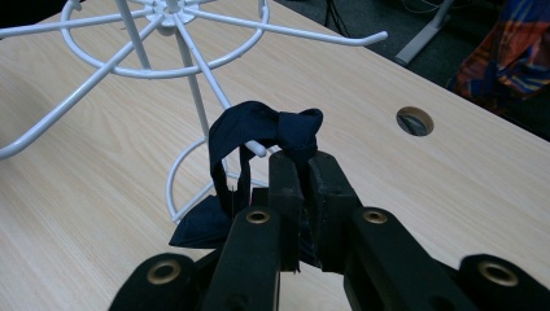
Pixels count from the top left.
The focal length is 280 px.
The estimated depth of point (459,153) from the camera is 13.8in.
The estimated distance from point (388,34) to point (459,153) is 51.2in.
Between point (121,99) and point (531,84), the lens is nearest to point (121,99).
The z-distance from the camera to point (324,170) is 3.6in.
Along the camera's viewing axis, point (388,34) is 56.6in out.
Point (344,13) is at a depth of 59.8in.
